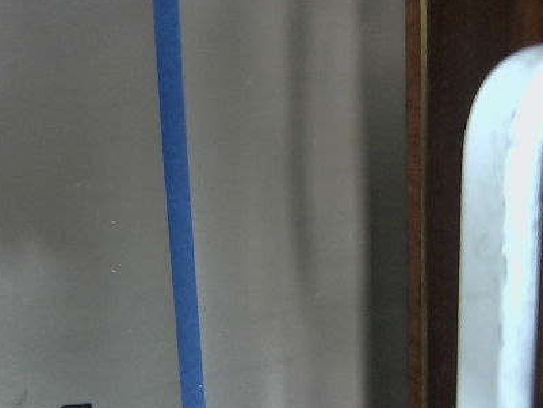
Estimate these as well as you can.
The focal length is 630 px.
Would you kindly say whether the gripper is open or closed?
I'm sorry, I can't tell, because the gripper's jaws aren't clearly visible in this photo.
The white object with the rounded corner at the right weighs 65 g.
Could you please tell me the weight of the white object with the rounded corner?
The white object weighs 65 g.
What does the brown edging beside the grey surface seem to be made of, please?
It seems to be made of wood.
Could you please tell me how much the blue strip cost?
Sorry, the photo can't show that.
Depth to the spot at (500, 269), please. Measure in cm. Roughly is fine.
about 14 cm
